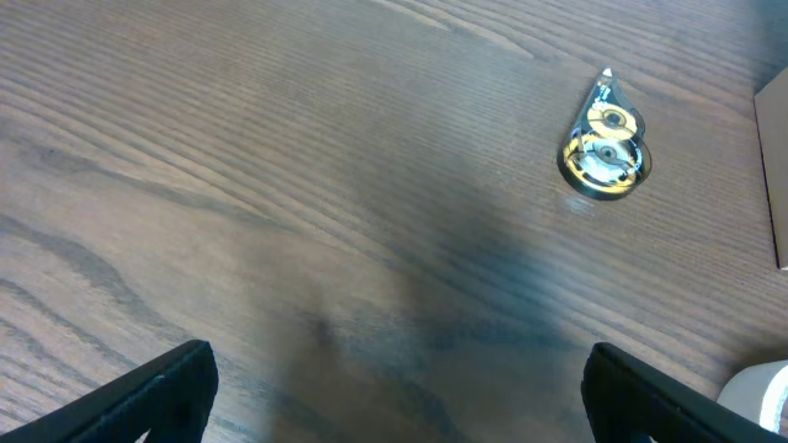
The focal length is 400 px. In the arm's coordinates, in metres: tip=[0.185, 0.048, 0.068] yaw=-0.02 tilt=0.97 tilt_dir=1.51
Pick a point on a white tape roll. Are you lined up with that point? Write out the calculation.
White tape roll: at (754, 394)
Going straight down, the gripper lands at: (380, 397)
Gap right in the picture ≈ 0.146 m
Gap up in the picture ≈ 0.001 m
Picture right, in the arm's axes = (cos(yaw), sin(yaw)) = (cos(-0.02), sin(-0.02)) = (1.000, -0.020)
Picture up, in the arm's axes = (-sin(yaw), cos(yaw)) = (0.020, 1.000)
Move = gap right × picture right + gap up × picture up = 0.146 × (1.000, -0.020) + 0.001 × (0.020, 1.000) = (0.146, -0.002) m
Target = tip + move = (0.185, 0.048) + (0.146, -0.002) = (0.331, 0.046) m
Distance to move = √(0.146² + (-0.002)²) = 0.146 m
Lined up (within 0.02 m)? 0.146 ≥ 0.02, so no
